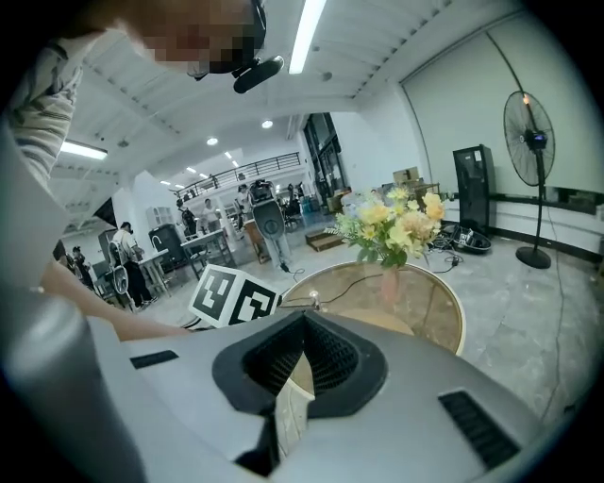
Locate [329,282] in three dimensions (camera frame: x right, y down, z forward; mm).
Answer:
(135, 214, 672)

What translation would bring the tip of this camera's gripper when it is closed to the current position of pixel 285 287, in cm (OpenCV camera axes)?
(-17.7, 47.2, 138.2)

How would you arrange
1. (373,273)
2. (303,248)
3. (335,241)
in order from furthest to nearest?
(303,248), (335,241), (373,273)

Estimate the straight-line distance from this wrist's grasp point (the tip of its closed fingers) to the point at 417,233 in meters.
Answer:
0.26

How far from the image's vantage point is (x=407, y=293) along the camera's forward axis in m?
0.49

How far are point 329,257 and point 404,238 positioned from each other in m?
1.72

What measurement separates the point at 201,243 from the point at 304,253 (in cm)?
176.3

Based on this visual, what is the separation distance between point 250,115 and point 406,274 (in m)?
3.20

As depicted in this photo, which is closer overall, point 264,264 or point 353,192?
point 264,264

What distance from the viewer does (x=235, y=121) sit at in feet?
6.62

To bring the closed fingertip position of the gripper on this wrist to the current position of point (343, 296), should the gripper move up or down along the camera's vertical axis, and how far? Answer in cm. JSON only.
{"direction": "down", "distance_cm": 23.6}

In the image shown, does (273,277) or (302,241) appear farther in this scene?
(302,241)

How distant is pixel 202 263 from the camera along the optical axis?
2.40 metres

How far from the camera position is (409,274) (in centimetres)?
48.8

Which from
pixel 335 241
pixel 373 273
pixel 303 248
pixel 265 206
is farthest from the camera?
pixel 303 248

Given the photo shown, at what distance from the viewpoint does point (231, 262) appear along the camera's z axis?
2536 millimetres

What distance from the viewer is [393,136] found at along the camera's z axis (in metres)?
2.03

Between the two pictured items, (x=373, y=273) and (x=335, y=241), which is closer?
(x=373, y=273)

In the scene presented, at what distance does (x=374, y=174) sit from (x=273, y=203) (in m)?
2.67

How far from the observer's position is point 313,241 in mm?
2480

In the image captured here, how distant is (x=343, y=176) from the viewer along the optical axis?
4.63m

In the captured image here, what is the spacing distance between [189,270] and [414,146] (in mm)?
4838

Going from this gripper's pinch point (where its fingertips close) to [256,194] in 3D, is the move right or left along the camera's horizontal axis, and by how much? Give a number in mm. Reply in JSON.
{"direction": "left", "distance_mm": 547}

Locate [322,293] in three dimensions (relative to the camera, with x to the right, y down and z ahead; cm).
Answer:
(9.8, 26.9, 66.6)

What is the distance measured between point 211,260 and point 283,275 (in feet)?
5.65

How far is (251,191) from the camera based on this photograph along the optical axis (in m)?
1.61

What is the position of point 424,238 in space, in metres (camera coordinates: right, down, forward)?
(0.232, -0.002, 0.221)
